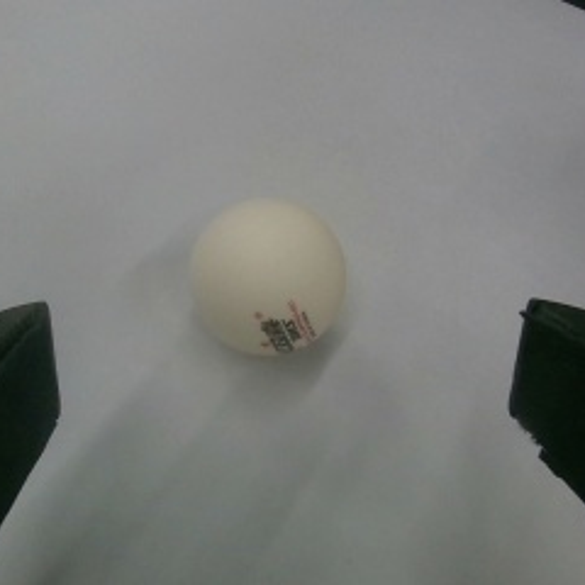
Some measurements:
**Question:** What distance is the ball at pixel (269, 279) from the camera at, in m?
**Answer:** 0.119 meters

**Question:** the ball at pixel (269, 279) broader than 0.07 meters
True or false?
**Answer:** false

